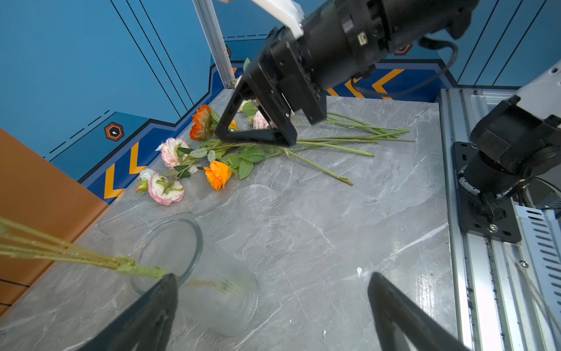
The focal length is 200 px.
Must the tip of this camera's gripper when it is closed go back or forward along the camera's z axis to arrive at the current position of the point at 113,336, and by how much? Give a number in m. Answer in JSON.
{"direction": "back", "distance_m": 0.034}

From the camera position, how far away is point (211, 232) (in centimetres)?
40.5

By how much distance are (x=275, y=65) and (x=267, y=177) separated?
336 mm

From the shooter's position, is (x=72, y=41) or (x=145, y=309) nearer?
(x=145, y=309)

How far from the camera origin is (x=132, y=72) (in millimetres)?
527

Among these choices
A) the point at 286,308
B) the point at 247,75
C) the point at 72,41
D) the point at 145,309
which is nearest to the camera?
the point at 145,309

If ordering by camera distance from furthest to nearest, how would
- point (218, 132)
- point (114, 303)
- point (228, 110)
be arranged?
point (114, 303)
point (218, 132)
point (228, 110)

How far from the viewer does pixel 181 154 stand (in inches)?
18.64

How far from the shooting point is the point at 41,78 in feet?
1.267

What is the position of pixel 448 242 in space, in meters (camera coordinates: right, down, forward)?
(0.282, 0.106, 0.315)

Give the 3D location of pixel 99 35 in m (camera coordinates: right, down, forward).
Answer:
(-0.400, -0.294, 0.453)

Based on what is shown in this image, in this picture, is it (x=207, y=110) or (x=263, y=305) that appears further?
(x=207, y=110)

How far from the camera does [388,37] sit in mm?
138

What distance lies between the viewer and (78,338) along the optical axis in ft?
1.071

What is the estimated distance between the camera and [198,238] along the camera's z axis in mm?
175

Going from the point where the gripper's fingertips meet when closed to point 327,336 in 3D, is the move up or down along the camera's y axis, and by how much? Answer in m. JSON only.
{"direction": "down", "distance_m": 0.162}

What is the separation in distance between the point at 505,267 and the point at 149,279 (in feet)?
1.507

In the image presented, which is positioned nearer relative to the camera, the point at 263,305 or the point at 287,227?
the point at 263,305

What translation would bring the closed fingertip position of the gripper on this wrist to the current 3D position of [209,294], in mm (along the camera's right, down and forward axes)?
(-62, 62, 99)

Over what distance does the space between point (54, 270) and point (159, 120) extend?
0.416 metres

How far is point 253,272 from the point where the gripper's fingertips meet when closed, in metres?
0.273

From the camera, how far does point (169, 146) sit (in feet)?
1.537

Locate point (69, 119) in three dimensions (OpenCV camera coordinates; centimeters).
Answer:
(-45.0, -10.7, 43.3)

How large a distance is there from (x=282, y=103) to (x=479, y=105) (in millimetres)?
616

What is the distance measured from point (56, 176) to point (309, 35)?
59.0 cm

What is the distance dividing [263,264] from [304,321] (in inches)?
3.97

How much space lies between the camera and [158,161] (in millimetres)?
583
